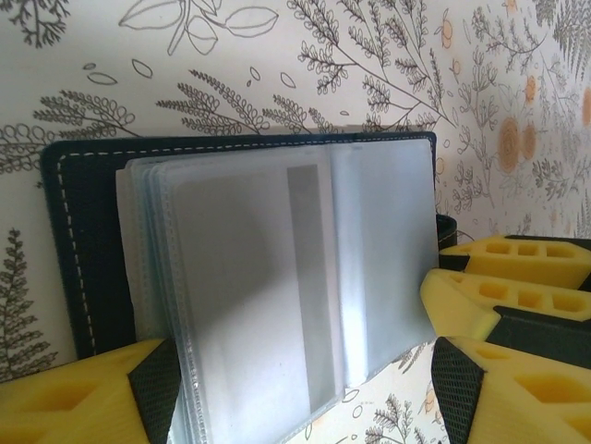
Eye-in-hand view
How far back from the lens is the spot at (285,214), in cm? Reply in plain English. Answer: I'd say 10.8 cm.
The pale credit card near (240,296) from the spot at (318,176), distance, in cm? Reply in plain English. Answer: About 4.5 cm, straight-line.
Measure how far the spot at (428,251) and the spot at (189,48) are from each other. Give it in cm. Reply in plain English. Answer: Straight line: 12.8 cm.
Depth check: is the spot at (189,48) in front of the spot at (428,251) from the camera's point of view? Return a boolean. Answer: true
